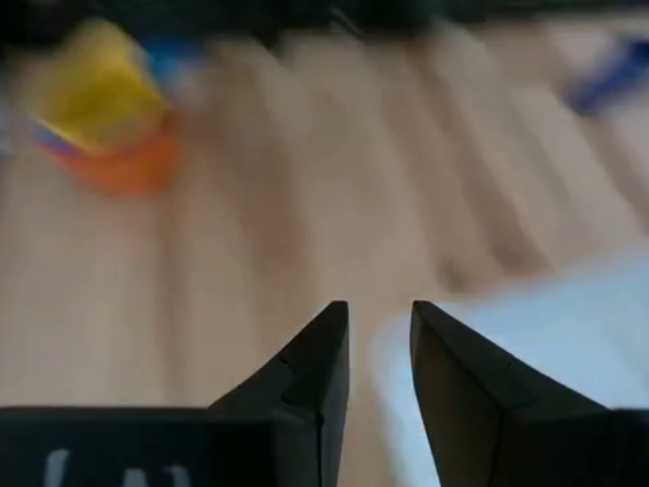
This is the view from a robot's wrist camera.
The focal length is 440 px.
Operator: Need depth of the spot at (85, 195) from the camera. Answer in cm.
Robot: 33.2 centimeters.
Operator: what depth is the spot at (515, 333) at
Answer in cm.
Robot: 28.5 centimeters.
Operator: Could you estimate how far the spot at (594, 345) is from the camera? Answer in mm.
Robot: 282 millimeters.
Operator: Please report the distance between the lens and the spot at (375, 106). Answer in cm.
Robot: 39.4 centimeters.
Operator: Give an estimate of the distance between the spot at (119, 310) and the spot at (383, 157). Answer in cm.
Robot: 22.8 centimeters.
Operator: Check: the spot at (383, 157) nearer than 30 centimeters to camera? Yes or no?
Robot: No.
